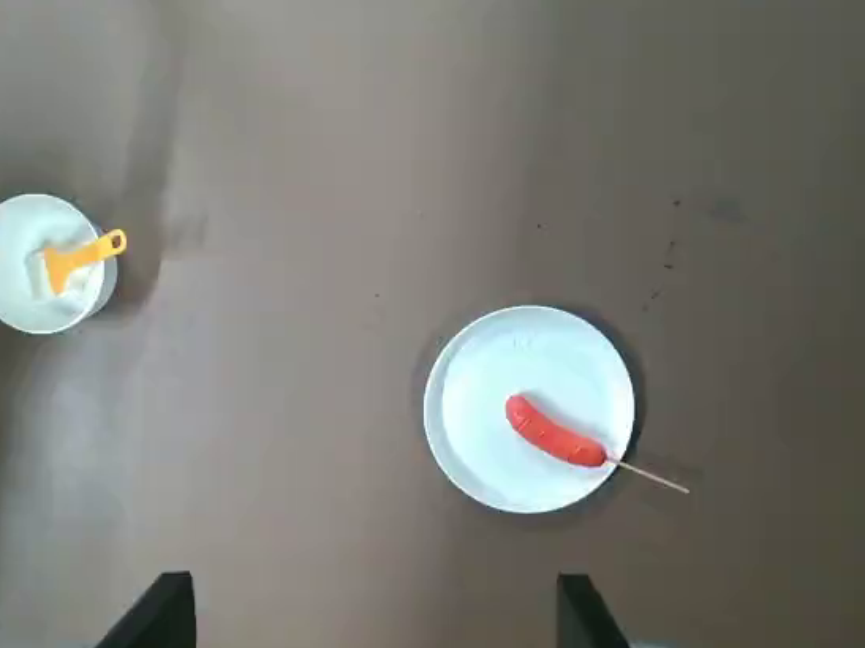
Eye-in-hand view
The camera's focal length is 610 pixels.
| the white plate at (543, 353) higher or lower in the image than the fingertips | higher |
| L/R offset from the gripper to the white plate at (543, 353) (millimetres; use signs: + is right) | 122 |
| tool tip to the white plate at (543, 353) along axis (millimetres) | 393 |
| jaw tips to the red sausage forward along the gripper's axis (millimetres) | 364 |
